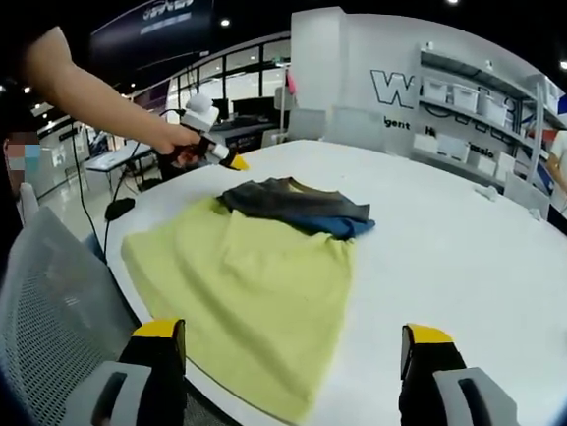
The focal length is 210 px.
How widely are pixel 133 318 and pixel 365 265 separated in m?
0.323

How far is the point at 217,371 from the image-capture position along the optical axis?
0.142 meters

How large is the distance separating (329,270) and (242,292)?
0.116 m

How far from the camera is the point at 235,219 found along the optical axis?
35.8 centimetres

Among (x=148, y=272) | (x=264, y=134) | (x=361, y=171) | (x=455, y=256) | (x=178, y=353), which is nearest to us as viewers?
(x=178, y=353)

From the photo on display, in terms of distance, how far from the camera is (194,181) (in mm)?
596

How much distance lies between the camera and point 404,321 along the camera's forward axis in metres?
0.184

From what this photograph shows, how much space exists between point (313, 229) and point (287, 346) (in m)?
0.199

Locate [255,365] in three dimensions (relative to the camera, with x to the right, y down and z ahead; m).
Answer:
(-0.027, 0.136, 0.149)

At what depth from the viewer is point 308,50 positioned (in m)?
2.116

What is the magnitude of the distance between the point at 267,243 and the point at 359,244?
0.145m

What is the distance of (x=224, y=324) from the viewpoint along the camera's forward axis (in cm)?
18.7

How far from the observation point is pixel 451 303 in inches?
7.50

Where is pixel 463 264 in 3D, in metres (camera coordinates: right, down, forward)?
(0.314, 0.082, 0.253)

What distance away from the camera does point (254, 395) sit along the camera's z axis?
124 mm

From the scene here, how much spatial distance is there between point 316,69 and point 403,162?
209.2cm

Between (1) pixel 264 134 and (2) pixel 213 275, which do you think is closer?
(2) pixel 213 275

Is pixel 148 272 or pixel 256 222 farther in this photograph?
pixel 256 222

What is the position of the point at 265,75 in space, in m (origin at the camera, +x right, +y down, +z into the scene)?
(-0.341, -2.604, 3.286)

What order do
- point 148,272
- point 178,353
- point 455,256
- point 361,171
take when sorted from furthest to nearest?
point 361,171 > point 455,256 > point 148,272 > point 178,353

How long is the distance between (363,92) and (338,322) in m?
2.814

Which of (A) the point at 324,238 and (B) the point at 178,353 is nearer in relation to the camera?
(B) the point at 178,353

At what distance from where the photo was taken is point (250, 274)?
0.250 metres
